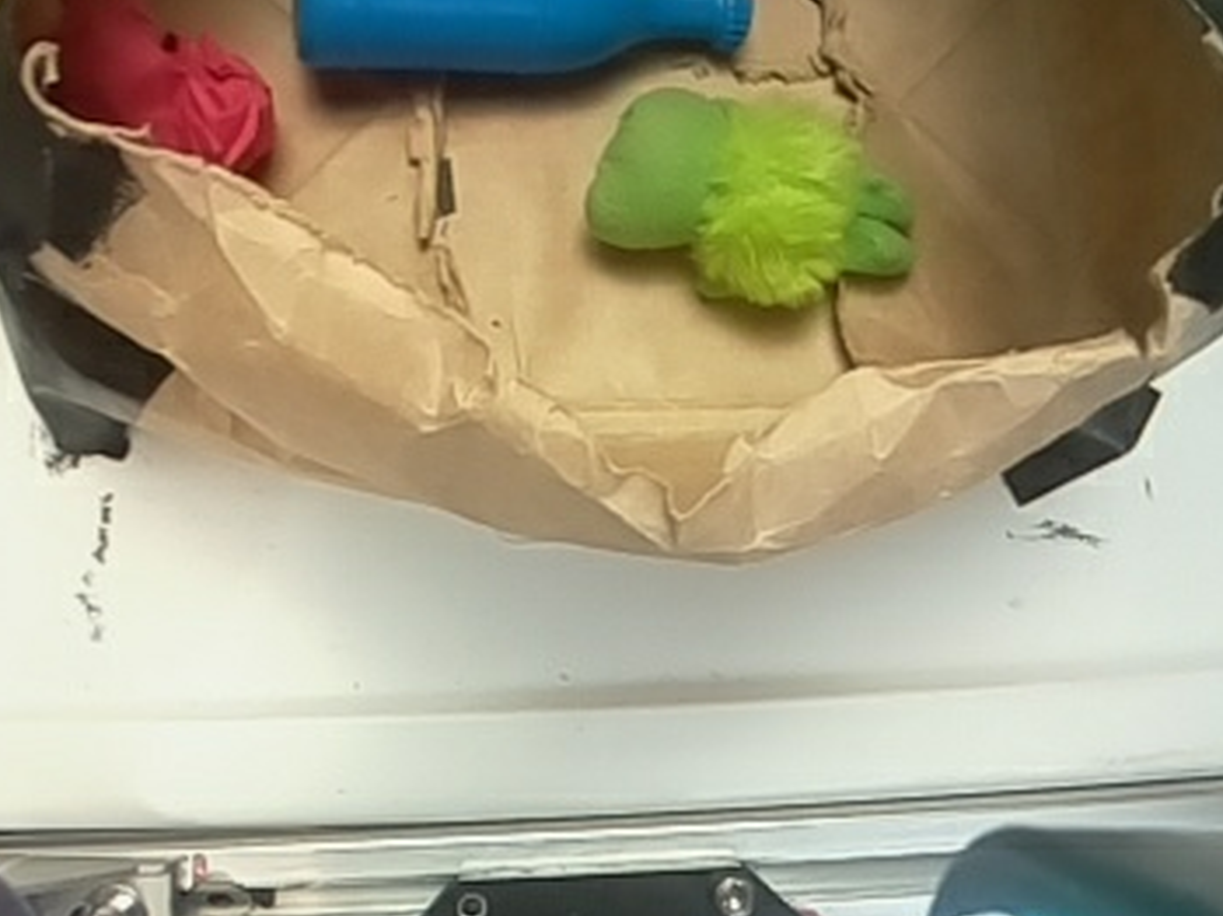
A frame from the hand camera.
**Question:** How wide is the toy located at column 763, row 183, so I know how far to open the claw, in centimeters?
**Answer:** 4.5 cm.

**Question:** How long is the toy located at column 763, row 183 at its longest point, in centimeters?
**Answer:** 7.5 cm.

**Question:** Quick one: depth of the toy located at column 763, row 183, in centimeters?
**Answer:** 25.6 cm.

